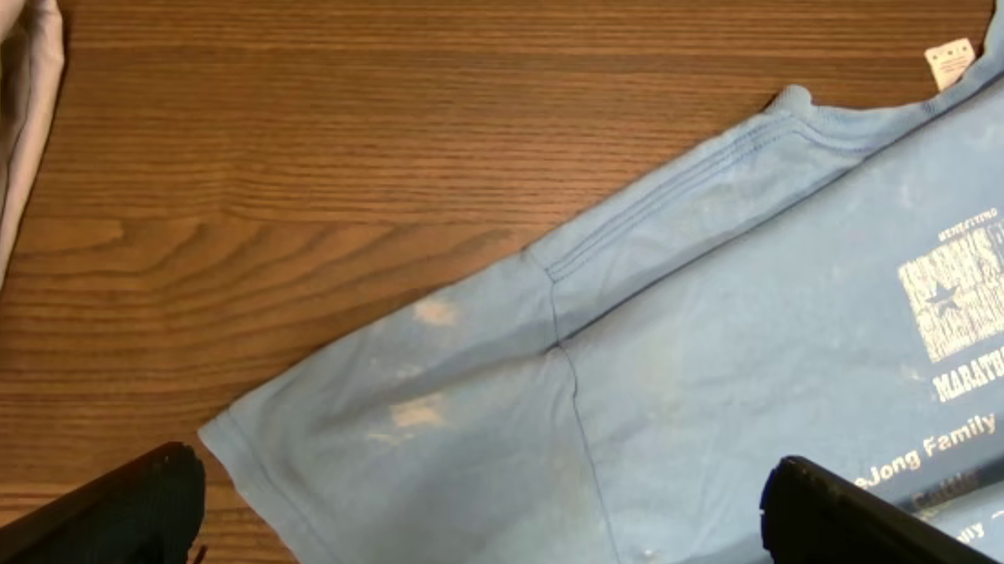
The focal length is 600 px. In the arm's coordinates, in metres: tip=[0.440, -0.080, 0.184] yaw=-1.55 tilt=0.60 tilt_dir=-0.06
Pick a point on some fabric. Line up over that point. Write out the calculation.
Fabric: pixel (796, 303)
Spot straight below the gripper: (464, 393)
Error right in the picture ≈ 0.165 m
Error up in the picture ≈ 0.045 m
Picture right, in the arm's axes = (cos(yaw), sin(yaw)) = (cos(-1.55), sin(-1.55)) = (0.021, -1.000)
Picture up, in the arm's axes = (-sin(yaw), cos(yaw)) = (1.000, 0.021)
Move = error right × picture right + error up × picture up = 0.165 × (0.021, -1.000) + 0.045 × (1.000, 0.021) = (0.048, -0.164) m
Target = tip + move = (0.440, -0.080) + (0.048, -0.164) = (0.488, -0.244) m
Length of the move = √(0.048² + (-0.164)²) = 0.171 m
Already lined up (within 0.02 m)? 0.171 ≥ 0.02, so no
